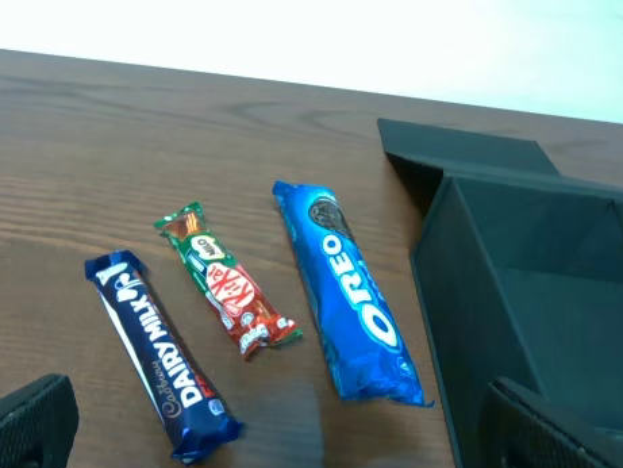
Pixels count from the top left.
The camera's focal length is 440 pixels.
Prompt: If the gripper moves 5 centimeters in the direction it points, is it still short of the bars seen at <270, 447>, or not? (yes/no)
Response: yes

